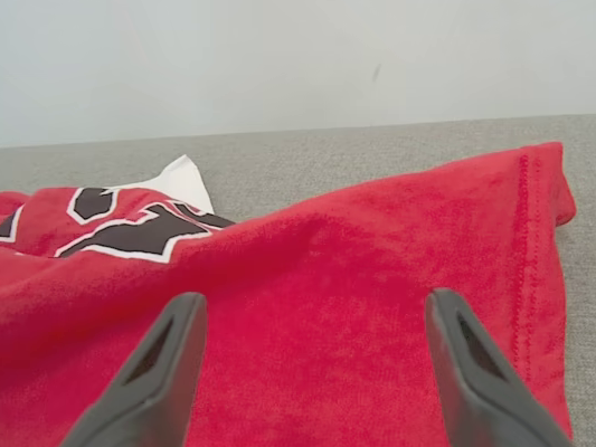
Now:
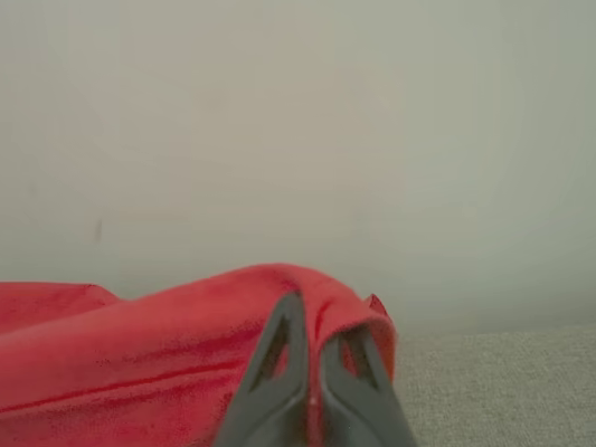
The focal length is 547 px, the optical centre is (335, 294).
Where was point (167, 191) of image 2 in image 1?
[436, 32]
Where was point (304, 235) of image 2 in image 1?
[525, 67]
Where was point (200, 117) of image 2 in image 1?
out of view
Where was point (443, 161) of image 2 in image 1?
out of view
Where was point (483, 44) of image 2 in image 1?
out of view
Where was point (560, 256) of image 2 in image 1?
out of view
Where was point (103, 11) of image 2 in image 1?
out of view
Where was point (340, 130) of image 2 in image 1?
out of view
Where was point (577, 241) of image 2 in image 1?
out of view
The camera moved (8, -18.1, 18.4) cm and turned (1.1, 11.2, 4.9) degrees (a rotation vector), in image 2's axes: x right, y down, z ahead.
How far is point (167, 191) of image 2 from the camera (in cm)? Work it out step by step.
Match in image 1: (436, 32)
Lens distortion: small
Corrected for the turn = (436, 32) rotated by (-1.1, -11.2, -4.9) degrees = (306, 45)
Parallax in y = 45 - 191 = -146 px
Pixels from centre = 45 - 294 = -249 px
Depth = (focal length × move down - pixels from centre × move ahead) / parallax = (547 × (-18.1) - (-249) × 18.4) / (-146) = (-9900.7 - (-4581.6)) / (-146) = -5319.1 / (-146) = 36.4 cm
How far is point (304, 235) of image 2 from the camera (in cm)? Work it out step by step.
Match in image 1: (525, 67)
Lens distortion: small
Corrected for the turn = (525, 67) rotated by (-1.1, -11.2, -4.9) degrees = (392, 78)
Parallax in y = 78 - 235 = -157 px
Pixels from centre = 78 - 294 = -216 px
Depth = (focal length × move down - pixels from centre × move ahead) / parallax = (547 × (-18.1) - (-216) × 18.4) / (-157) = (-9900.7 - (-3974.4)) / (-157) = -5926.3 / (-157) = 37.7 cm
